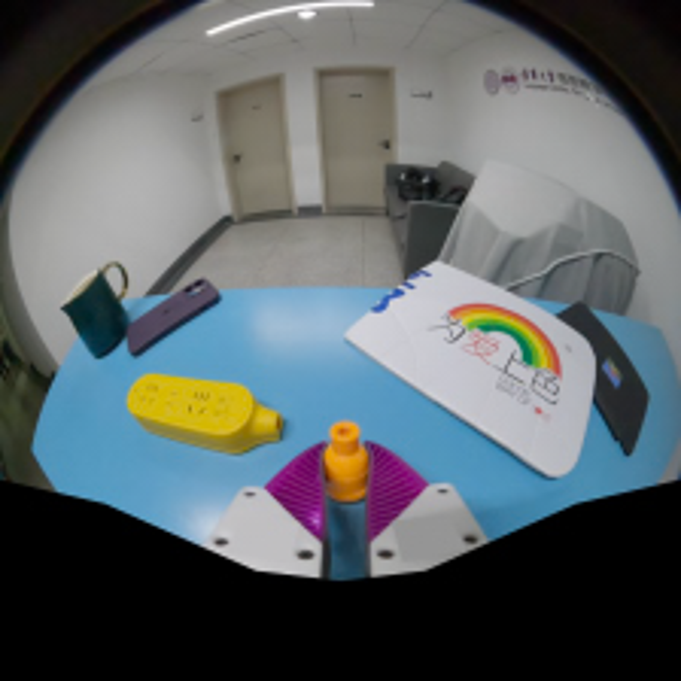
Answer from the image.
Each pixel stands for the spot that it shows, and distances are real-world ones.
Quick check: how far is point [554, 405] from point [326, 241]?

2.63 m.

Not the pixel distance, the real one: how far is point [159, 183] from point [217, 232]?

1.24 m.

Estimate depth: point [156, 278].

2.04 m.

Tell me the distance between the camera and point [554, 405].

0.20 m.

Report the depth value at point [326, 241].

2.57 m.

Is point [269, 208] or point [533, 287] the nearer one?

Point [533, 287].

